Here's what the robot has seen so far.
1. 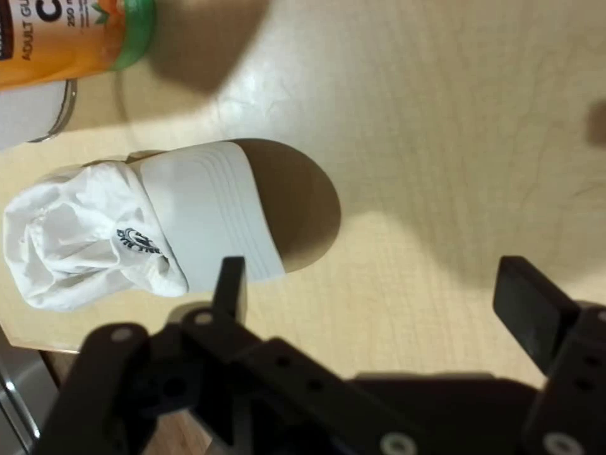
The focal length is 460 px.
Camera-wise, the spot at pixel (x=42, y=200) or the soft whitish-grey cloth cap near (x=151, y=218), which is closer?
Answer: I'd say the soft whitish-grey cloth cap near (x=151, y=218).
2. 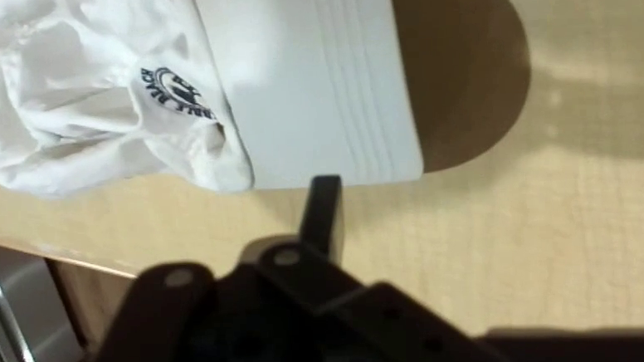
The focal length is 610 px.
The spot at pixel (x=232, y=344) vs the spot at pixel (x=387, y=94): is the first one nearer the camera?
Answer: yes
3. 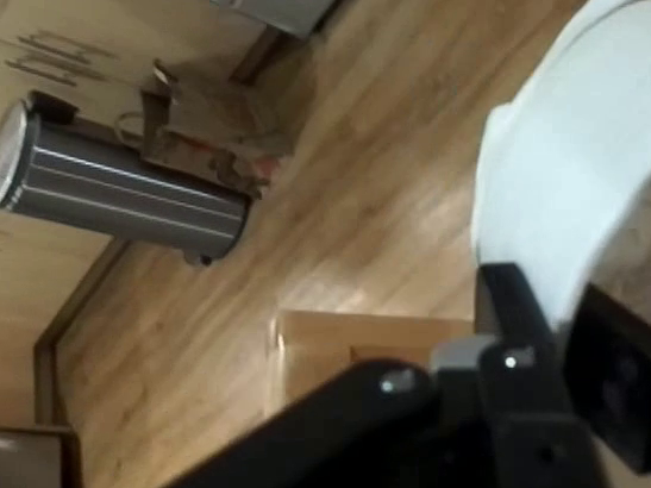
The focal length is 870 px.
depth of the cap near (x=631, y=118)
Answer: Looks like 0.153m.
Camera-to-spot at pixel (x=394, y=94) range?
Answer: About 2.057m.
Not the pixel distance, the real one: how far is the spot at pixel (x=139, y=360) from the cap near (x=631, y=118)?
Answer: It's about 2.786m.
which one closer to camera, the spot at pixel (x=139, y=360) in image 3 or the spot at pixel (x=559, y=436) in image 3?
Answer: the spot at pixel (x=559, y=436) in image 3
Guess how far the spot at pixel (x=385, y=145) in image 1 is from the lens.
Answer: It's 0.292m away.
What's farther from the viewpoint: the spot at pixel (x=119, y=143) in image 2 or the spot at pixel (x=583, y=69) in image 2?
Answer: Looks like the spot at pixel (x=119, y=143) in image 2.
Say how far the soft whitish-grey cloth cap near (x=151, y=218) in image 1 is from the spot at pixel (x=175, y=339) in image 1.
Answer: approx 0.214m
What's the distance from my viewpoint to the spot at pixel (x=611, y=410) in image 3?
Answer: I'd say 0.133m.
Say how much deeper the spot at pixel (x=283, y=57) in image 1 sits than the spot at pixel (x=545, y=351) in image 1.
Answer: That's about 0.159m.
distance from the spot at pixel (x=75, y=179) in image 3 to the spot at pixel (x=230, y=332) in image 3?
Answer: My estimate is 0.589m.
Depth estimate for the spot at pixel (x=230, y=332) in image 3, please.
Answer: I'd estimate 2.436m.
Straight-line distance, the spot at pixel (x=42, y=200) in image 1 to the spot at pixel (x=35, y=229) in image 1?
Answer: roughly 0.026m
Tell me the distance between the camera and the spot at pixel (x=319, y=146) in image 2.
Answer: It's roughly 0.243m from the lens.
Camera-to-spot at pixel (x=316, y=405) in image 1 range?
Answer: Depth: 0.080m.
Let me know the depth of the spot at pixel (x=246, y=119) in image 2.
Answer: Its depth is about 0.246m.
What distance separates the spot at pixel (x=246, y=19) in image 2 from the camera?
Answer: Depth: 0.233m.
